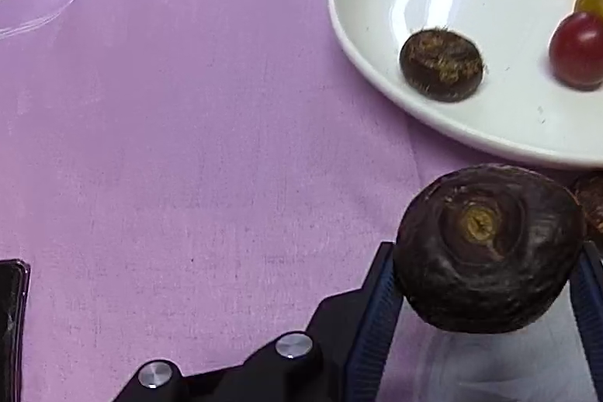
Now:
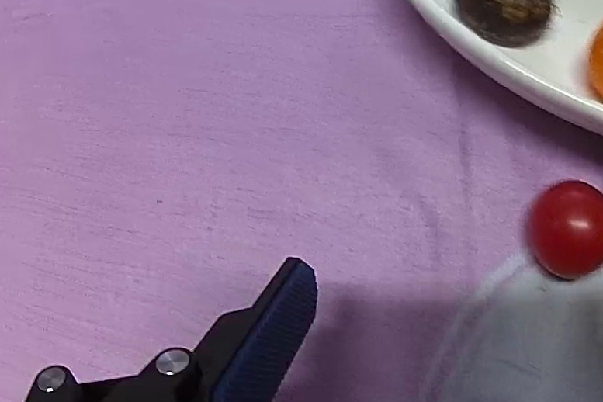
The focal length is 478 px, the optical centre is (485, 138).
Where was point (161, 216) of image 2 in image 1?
[193, 272]
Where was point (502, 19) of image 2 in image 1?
[440, 82]
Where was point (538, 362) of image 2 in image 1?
[502, 342]
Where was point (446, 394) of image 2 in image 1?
[435, 375]
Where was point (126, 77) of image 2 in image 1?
[139, 161]
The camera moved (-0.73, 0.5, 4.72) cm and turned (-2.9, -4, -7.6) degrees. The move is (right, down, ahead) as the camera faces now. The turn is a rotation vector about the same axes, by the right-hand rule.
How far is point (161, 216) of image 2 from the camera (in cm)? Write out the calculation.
In image 1: (193, 272)
Lens distortion: too large to triangulate
Depth ≈ 13.7 cm
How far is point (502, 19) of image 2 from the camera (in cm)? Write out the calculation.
In image 1: (440, 82)
Lens distortion: small
Without the rotation = (440, 82) rotated by (2.9, 4, 7.6) degrees = (483, 54)
Shift in y = 54 − 19 = 35 px
Pixels from centre = 54 − 138 = -84 px
Depth = (focal length × move down − pixels from centre × move ahead) ÷ shift = (478 × 0.5 − (-84) × 4.72) ÷ 35 = (239 − (-396.48)) ÷ 35 = 635.48 ÷ 35 = 18.2 cm
